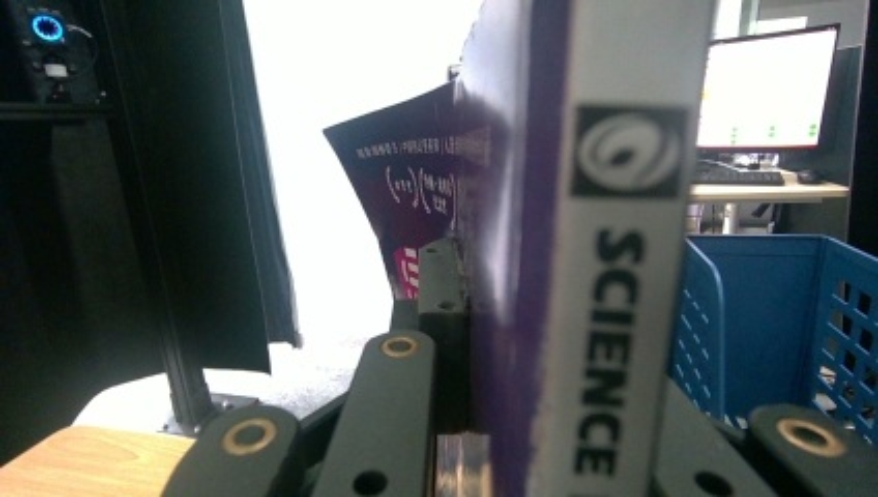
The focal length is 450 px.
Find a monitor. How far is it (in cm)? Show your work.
Position in the image: (767, 75)
Opposite edges: (768, 34), (768, 150)
Size in pixels = 150 − 34 = 116 px
True size ≈ 37.4 cm
Depth = focal length × true size / size in pixels = 450 × 37.4 / 116 = 145.1 cm
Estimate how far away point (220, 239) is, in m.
1.386
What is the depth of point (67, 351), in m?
1.281
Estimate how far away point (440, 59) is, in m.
1.655
